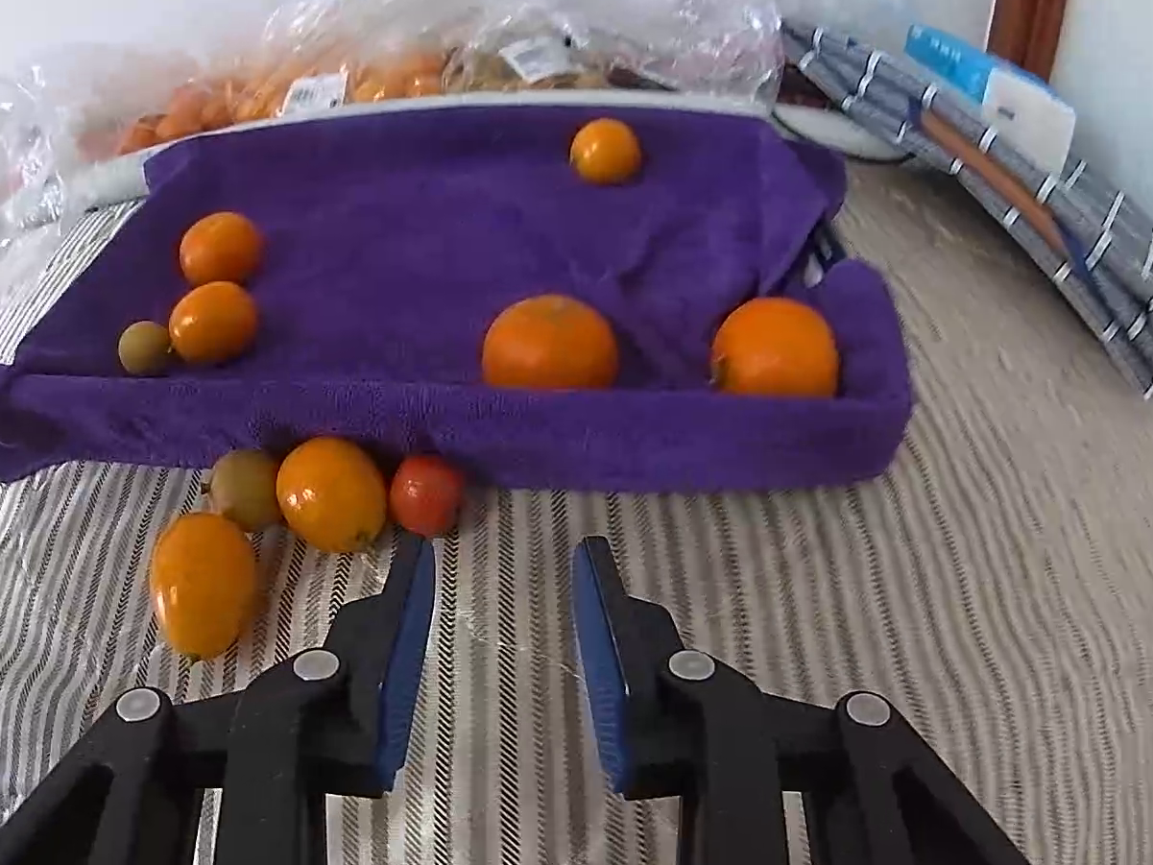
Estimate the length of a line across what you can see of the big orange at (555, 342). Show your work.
Physical size ~ 4.0 cm
Endpoints: (483, 342), (616, 342)
Apparent size = 616 - 483 = 133 px
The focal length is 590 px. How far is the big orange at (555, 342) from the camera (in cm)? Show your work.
Depth = focal length * physical size / apparent size = 590 * 4.0 / 133 = 17.7 cm
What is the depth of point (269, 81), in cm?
37.8
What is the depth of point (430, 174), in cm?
29.6
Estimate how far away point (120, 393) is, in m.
0.171
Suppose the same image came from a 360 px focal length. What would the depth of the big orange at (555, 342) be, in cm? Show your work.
Depth = focal length * physical size / apparent size = 360 * 4.0 / 133 = 10.8 cm
